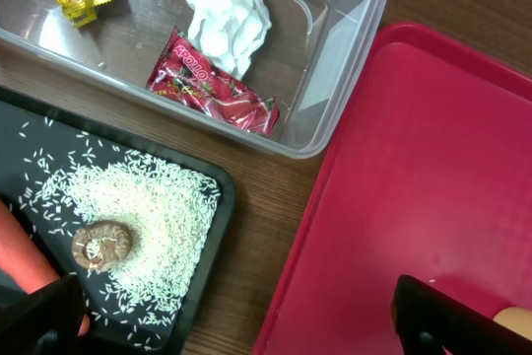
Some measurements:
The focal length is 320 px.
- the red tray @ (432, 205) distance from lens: 0.321 m
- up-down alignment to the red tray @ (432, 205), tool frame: Down: 0.094 m
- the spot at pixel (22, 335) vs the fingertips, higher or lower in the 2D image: Lower
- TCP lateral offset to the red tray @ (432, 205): Right: 0.194 m
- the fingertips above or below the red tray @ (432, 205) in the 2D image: Below
